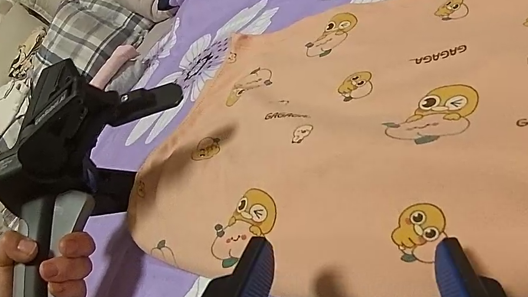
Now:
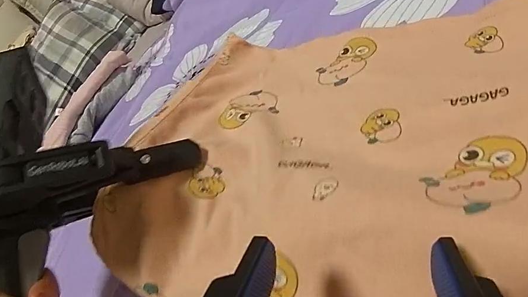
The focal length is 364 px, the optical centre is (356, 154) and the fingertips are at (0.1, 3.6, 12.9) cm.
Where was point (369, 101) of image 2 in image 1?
[347, 67]
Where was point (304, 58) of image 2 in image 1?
[295, 37]
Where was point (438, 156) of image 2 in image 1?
[401, 105]
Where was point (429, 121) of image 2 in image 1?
[396, 79]
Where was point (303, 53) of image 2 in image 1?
[295, 33]
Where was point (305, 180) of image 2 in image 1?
[287, 129]
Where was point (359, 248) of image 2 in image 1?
[328, 180]
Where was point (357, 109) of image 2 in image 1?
[337, 74]
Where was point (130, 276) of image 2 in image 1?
[139, 234]
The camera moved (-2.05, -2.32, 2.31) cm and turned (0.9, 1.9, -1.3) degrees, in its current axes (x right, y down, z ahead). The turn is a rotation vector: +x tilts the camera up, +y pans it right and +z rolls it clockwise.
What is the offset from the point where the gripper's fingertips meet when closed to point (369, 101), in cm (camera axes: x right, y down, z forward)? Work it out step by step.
Same point in image 1: (347, 67)
Lens distortion: small
Corrected for the turn = (347, 67) rotated by (-0.9, -1.9, 1.3) degrees = (337, 73)
Parallax in x = 337 - 369 = -32 px
Pixels from centre = 337 - 356 = -19 px
Depth = (focal length · move right - pixels from centre · move ahead) / parallax = (364 · (-2.05) - (-19) · 2.31) / (-32) = (-746.2 - (-43.89)) / (-32) = -702.31 / (-32) = 21.9 cm
Right of the camera = (x - centre x) · depth / focal length = (369 - 356) · 21.9 / 364 = 0.8 cm
Down from the camera = (y - centre y) · depth / focal length = (101 - 154) · 21.9 / 364 = -3.2 cm
From the fingertips = (right, down, depth) - fingertips = (0.8, -3.2, 21.9) - (0.1, 3.6, 12.9) = (0.7, -6.8, 9.0) cm
If I closed now, would that point be between the fingertips? no
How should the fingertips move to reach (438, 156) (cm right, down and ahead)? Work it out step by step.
Same point in image 1: (401, 105)
Lens distortion: small
Corrected for the turn = (401, 105) rotated by (-0.9, -1.9, 1.3) degrees = (390, 112)
Parallax in x = 390 - 438 = -48 px
Pixels from centre = 390 - 356 = 34 px
Depth = (focal length · move right - pixels from centre · move ahead) / parallax = (364 · (-2.05) - 34 · 2.31) / (-48) = (-746.2 - 78.54) / (-48) = -824.74 / (-48) = 17.2 cm
Right of the camera = (x - centre x) · depth / focal length = (438 - 356) · 17.2 / 364 = 3.9 cm
Down from the camera = (y - centre y) · depth / focal length = (156 - 154) · 17.2 / 364 = 0.1 cm
From the fingertips = (right, down, depth) - fingertips = (3.9, 0.1, 17.2) - (0.1, 3.6, 12.9) = (3.8, -3.5, 4.3) cm
If I closed now, would that point be between the fingertips? no
